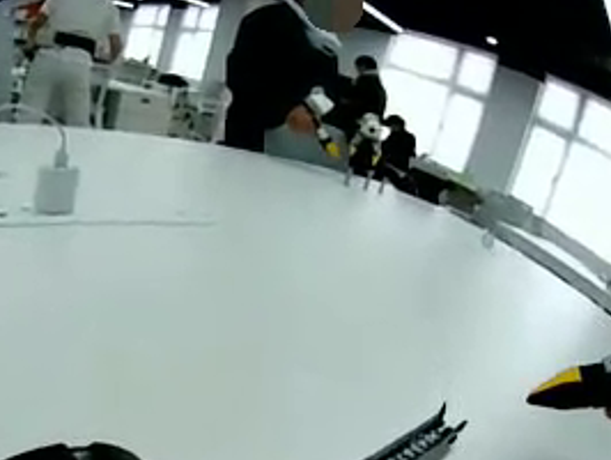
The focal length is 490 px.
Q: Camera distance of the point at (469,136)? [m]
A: Approximately 5.484 m.
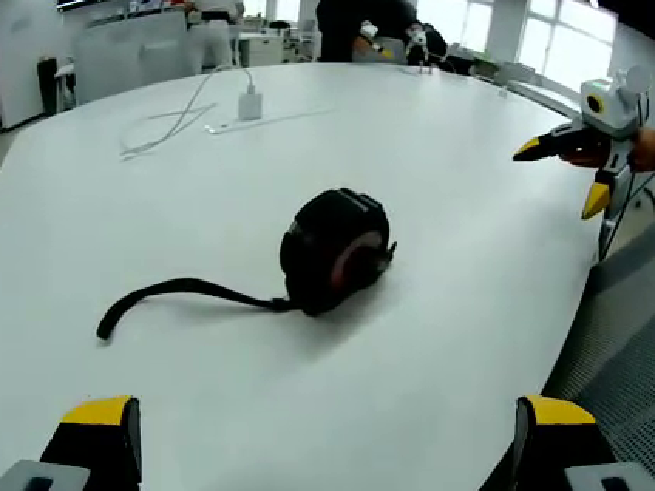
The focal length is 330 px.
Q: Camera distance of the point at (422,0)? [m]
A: Approximately 4.590 m.
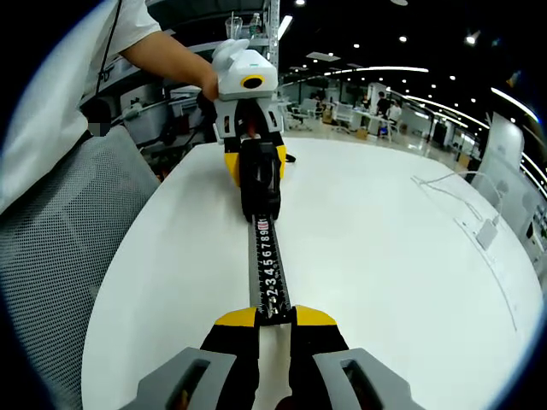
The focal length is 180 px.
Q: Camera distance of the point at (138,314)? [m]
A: Approximately 0.108 m.
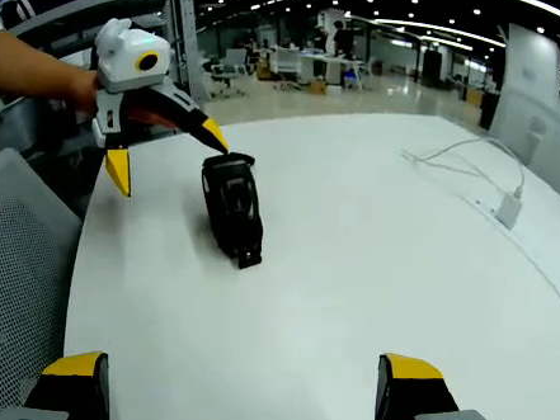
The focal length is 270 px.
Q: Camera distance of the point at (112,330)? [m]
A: Approximately 0.179 m.
